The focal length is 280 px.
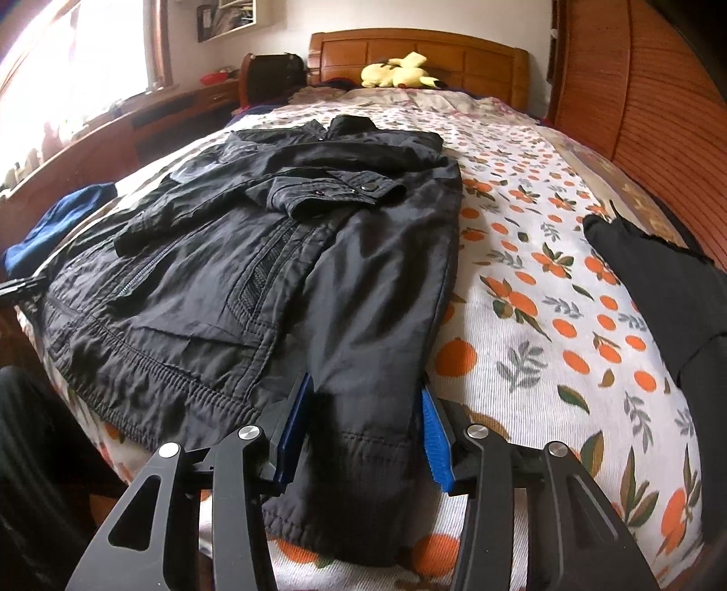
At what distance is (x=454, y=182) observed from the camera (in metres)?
0.281

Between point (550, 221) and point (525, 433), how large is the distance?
11.70 inches

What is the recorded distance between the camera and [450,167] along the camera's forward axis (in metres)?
0.296

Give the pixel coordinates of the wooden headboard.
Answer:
(454, 55)

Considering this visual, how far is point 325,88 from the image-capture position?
1304 millimetres

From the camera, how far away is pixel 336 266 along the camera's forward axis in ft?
0.542

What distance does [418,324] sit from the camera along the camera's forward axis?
0.435ft

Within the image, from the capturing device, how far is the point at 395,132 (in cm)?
48.3

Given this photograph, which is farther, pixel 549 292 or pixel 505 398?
pixel 549 292

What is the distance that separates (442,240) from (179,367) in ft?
0.611

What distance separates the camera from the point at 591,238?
0.224 meters

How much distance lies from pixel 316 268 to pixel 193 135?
5.677 feet

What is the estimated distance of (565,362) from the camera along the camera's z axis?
0.122m

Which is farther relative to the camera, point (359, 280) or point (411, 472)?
point (359, 280)

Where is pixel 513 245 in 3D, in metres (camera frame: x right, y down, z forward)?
(0.145, -0.062, 0.240)

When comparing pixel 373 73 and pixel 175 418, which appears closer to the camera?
pixel 175 418

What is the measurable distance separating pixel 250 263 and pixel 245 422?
109mm

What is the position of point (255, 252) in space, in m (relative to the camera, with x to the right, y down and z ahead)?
(-0.077, -0.041, 0.186)
